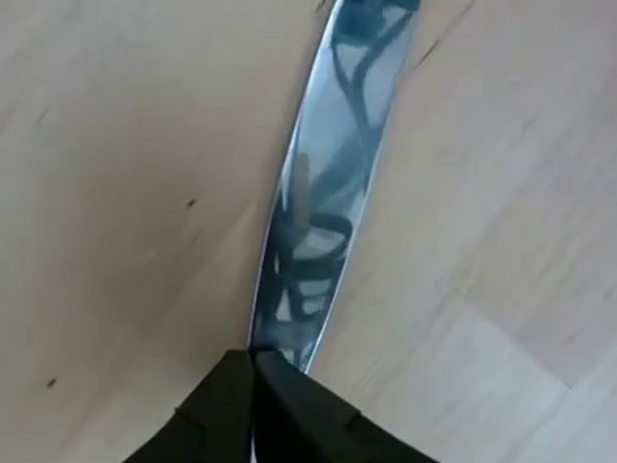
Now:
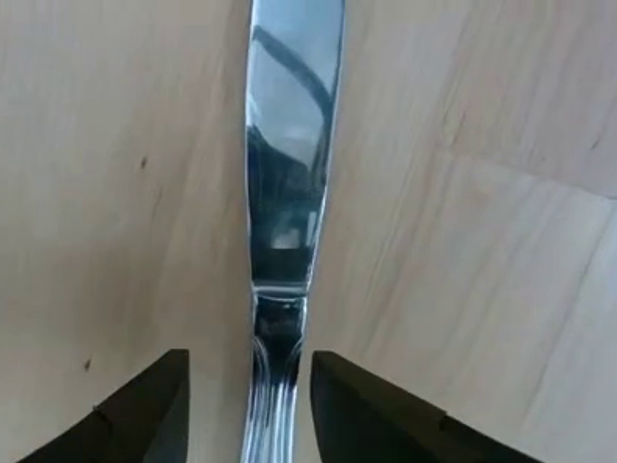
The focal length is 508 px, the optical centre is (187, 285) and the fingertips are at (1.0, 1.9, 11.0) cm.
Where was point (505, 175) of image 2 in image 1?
[496, 337]
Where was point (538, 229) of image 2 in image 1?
[510, 392]
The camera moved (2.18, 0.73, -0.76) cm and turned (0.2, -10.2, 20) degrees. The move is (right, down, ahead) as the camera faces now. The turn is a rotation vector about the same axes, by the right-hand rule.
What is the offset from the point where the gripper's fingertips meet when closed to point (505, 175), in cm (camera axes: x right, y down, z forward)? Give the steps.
In image 1: (496, 337)
Lens distortion: small
With the camera's turn undone = (496, 337) rotated by (-0.2, 10.2, -20) degrees = (634, 205)
Shift in x = 634 - 505 = 129 px
Pixels from centre = 634 - 187 = 447 px
Depth = (focal length * move right - pixels from centre * move ahead) / shift = (508 * 2.18 - 447 * (-0.76)) / 129 = (1107.44 - (-339.72)) / 129 = 1447.16 / 129 = 11.2 cm
Right of the camera = (x - centre x) * depth / focal length = (505 - 187) * 11.2 / 508 = 7.0 cm
Down from the camera = (y - centre y) * depth / focal length = (175 - 285) * 11.2 / 508 = -2.4 cm
From the fingertips = (right, down, depth) - fingertips = (7.0, -2.4, 11.2) - (1.0, 1.9, 11.0) = (6.0, -4.3, 0.2) cm
Between the fingers? no
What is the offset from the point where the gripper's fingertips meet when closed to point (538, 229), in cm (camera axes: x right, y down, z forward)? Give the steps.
In image 1: (510, 392)
Lens distortion: small
With the camera's turn undone = (510, 392) rotated by (-0.2, 10.2, -20) degrees = (675, 258)
Shift in x = 675 - 538 = 137 px
Pixels from centre = 675 - 187 = 488 px
Depth = (focal length * move right - pixels from centre * move ahead) / shift = (508 * 2.18 - 488 * (-0.76)) / 137 = (1107.44 - (-370.88)) / 137 = 1478.32 / 137 = 10.8 cm
Right of the camera = (x - centre x) * depth / focal length = (538 - 187) * 10.8 / 508 = 7.5 cm
Down from the camera = (y - centre y) * depth / focal length = (229 - 285) * 10.8 / 508 = -1.2 cm
From the fingertips = (right, down, depth) - fingertips = (7.5, -1.2, 10.8) - (1.0, 1.9, 11.0) = (6.5, -3.1, -0.2) cm
Between the fingers? no
